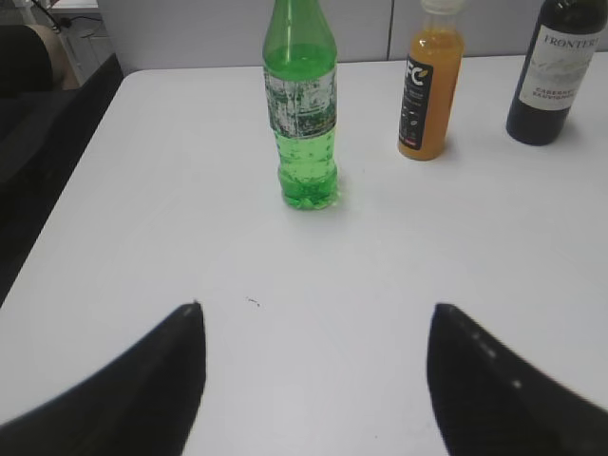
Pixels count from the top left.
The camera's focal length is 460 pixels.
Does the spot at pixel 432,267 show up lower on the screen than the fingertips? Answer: no
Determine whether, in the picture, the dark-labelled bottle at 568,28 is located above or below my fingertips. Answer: above
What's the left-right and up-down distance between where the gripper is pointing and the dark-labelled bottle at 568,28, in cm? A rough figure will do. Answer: right: 22 and up: 8
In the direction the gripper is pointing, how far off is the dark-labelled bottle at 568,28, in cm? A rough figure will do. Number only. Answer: 34
